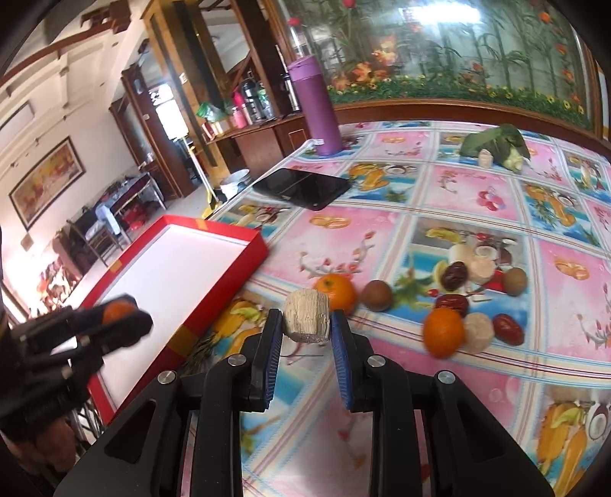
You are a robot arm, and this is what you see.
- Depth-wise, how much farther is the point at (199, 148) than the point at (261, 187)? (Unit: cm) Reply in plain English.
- 164.3 centimetres farther.
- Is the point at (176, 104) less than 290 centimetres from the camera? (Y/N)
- Y
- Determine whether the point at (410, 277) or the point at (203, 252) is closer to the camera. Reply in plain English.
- Closer: the point at (410, 277)
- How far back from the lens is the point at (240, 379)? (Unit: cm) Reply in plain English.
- I'd say 7.2 centimetres.
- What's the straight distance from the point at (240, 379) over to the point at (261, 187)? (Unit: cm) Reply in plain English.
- 36.2 centimetres or so.
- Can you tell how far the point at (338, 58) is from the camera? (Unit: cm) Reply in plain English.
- Its depth is about 99.1 centimetres.
